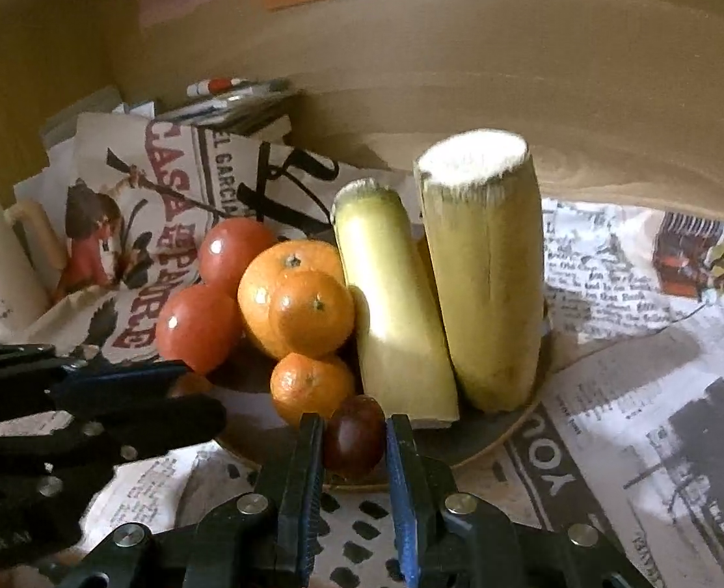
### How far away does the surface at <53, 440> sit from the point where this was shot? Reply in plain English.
Maybe 3.2 inches.

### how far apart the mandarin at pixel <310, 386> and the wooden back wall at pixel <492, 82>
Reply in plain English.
I'd say 10.4 inches.

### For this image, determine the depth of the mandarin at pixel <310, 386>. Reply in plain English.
It's roughly 6.2 inches from the lens.

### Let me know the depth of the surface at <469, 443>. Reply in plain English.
That's 5.7 inches.

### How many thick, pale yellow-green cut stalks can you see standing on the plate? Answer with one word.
Two

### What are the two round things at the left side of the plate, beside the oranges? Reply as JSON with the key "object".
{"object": "tomatoes"}

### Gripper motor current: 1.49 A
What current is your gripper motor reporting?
My gripper motor is reporting a current of 1.49 A.

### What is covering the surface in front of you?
Printed newspaper-style sheets

